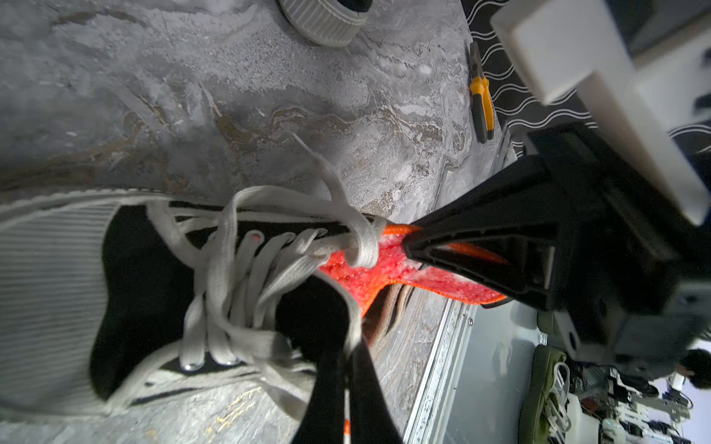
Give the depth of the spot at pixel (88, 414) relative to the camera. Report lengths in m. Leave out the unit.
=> 0.116
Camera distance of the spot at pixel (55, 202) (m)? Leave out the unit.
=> 0.113
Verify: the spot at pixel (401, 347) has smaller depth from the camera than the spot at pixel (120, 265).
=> No
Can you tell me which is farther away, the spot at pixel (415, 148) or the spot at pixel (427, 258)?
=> spot at pixel (415, 148)
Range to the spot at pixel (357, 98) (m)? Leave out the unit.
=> 0.248
